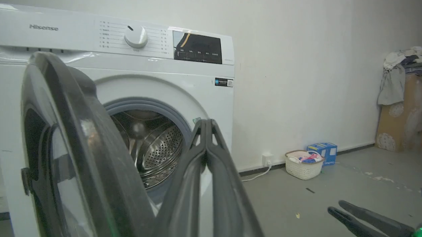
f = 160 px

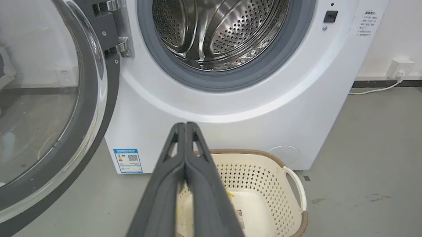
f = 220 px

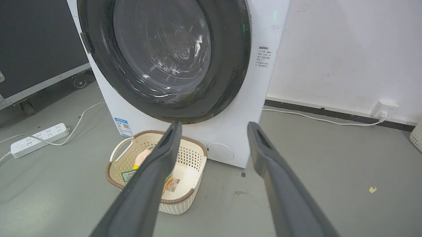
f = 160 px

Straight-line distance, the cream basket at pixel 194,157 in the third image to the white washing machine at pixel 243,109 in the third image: 29 cm.
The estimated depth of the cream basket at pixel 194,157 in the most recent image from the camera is 63 cm.
